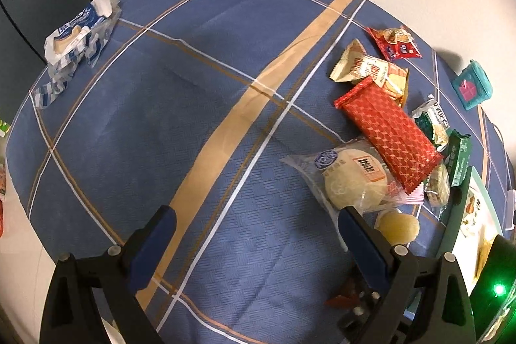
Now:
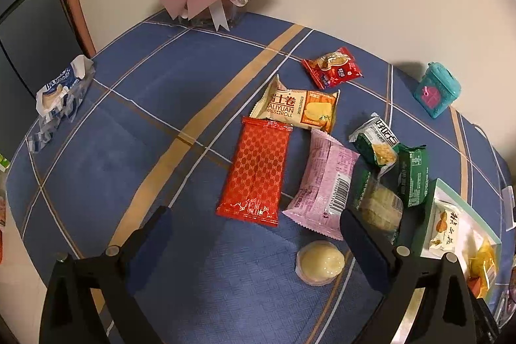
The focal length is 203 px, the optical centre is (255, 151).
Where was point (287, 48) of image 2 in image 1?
[348, 12]
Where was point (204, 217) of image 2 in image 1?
[292, 182]
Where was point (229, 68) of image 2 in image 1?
[295, 20]
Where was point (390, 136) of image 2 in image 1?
[444, 120]
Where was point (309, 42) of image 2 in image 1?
[365, 11]
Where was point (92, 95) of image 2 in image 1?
[119, 36]
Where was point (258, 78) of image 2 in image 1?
[328, 36]
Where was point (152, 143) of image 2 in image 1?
[218, 90]
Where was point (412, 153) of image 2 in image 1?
[462, 139]
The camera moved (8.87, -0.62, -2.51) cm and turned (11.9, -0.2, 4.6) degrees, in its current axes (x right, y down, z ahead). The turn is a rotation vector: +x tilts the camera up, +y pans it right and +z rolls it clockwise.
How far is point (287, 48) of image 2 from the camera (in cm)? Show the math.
In image 1: (348, 12)
Lens distortion: too large to triangulate
Depth by eye ≈ 34.4 cm
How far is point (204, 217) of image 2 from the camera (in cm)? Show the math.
In image 1: (292, 182)
Lens distortion: small
With the camera's turn undone = (292, 182) rotated by (-11.9, 0.2, -4.6) degrees = (299, 224)
Disparity in x = 299 - 204 = 95 px
Pixels from centre = 299 - 255 = 44 px
Depth = (focal length * move right - pixels from centre * move ahead) / disparity = (203 * 8.87 - 44 * (-2.51)) / 95 = (1800.61 - (-110.44)) / 95 = 1911.05 / 95 = 20.1 cm
